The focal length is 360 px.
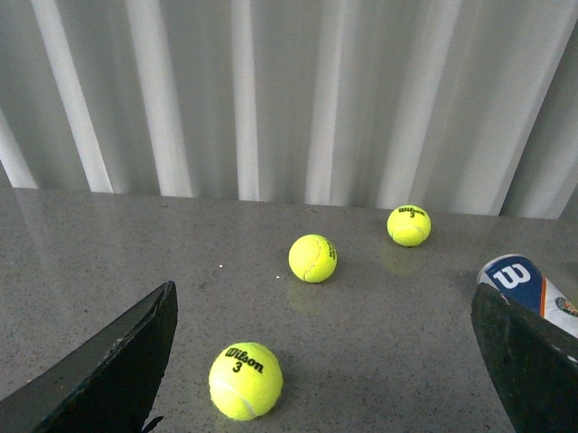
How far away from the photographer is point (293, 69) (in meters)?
0.60

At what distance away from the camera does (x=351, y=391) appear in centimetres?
36.9

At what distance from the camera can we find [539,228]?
2.272 feet

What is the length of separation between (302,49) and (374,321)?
0.43m

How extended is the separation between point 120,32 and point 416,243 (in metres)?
0.58

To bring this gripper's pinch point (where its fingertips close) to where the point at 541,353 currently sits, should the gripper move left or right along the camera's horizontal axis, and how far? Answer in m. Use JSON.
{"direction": "right", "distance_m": 0.045}

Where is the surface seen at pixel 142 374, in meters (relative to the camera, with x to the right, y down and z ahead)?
(-0.033, 0.034, 0.080)

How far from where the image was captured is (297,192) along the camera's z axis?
73.0 centimetres

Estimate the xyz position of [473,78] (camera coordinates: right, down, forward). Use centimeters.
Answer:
(30.7, -23.9, 59.3)

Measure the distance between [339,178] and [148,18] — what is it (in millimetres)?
406

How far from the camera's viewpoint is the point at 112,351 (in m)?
0.07

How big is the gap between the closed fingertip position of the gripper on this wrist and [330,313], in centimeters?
37.7

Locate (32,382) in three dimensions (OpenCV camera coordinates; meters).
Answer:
(-0.045, 0.028, 0.063)

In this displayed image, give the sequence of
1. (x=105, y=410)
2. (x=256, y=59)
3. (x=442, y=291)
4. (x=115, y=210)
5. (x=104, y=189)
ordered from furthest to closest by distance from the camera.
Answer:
(x=104, y=189) > (x=115, y=210) > (x=256, y=59) > (x=442, y=291) > (x=105, y=410)

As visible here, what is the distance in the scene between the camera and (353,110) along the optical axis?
2.021ft

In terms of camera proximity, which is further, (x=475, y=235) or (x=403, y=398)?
(x=475, y=235)

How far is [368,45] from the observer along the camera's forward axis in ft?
1.85

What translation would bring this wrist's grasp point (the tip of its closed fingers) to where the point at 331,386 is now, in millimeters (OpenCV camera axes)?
(36, 150, 271)

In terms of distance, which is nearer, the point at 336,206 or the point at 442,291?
the point at 442,291

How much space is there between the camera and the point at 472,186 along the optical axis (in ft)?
2.28

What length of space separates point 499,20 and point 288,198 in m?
0.46

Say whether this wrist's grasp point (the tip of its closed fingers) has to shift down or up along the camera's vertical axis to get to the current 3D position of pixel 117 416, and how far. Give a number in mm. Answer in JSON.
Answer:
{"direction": "down", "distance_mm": 18}

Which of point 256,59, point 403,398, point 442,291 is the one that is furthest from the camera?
point 256,59

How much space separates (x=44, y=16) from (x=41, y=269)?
37.6 centimetres

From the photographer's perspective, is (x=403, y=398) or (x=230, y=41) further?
(x=230, y=41)

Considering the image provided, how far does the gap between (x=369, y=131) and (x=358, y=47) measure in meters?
0.15

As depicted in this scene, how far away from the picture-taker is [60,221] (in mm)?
615
